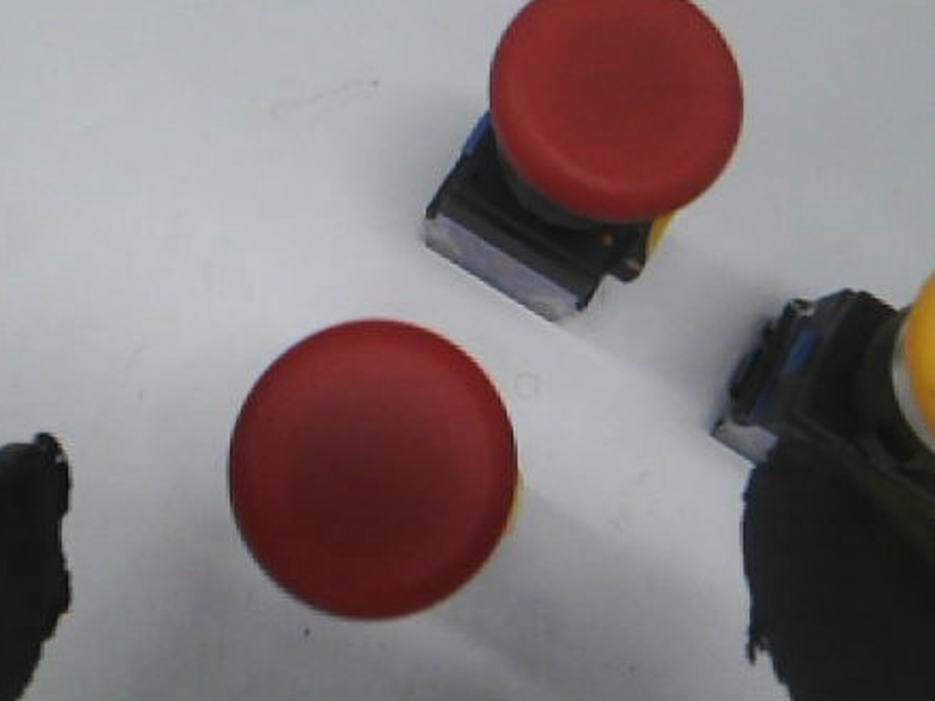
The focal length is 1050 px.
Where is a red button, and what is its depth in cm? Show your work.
Pixel: (375, 474)
Edges: (373, 320), (373, 616)
Apparent size = 616 - 320 = 296 px
Real size: about 3.8 cm
Depth = focal length * real size / apparent size = 1050 * 3.8 / 296 = 13.5 cm
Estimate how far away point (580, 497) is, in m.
0.216
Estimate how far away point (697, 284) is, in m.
0.230
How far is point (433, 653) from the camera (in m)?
0.205
